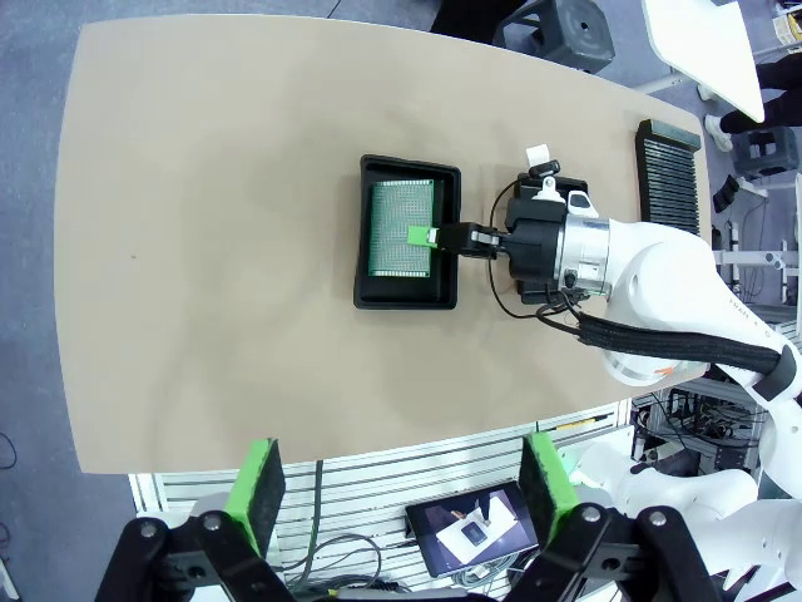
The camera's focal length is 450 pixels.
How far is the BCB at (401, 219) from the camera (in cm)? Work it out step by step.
Physical size ≈ 12.7 cm
Edge pixels: (399, 276), (403, 181)
Apparent size = √((403 − 399)² + (276 − 181)²) = 95 px
Distance from the camera = focal length × physical size / apparent size = 450 × 12.7 / 95 = 60.2 cm
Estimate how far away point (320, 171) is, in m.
0.543
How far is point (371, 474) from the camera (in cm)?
74.9
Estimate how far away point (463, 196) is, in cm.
61.6
